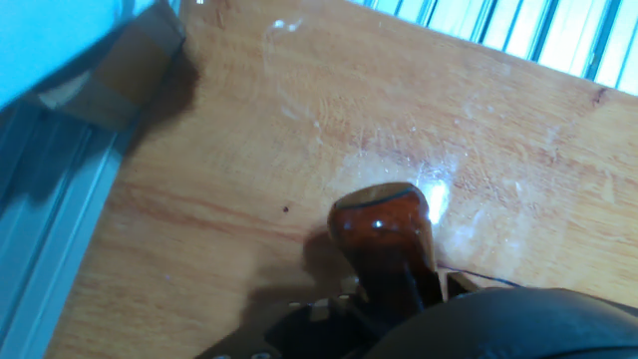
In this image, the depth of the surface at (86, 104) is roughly 30.9 centimeters.
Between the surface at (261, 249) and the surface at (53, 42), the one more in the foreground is the surface at (53, 42).
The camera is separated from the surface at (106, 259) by 35.9 centimeters.
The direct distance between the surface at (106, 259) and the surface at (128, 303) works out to 3.9 centimeters.
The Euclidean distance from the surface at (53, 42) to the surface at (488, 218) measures 30.0 centimeters.
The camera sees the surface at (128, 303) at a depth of 35.4 centimeters.
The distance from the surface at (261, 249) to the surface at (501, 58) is 24.2 centimeters.
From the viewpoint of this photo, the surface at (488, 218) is 34.3 centimeters away.
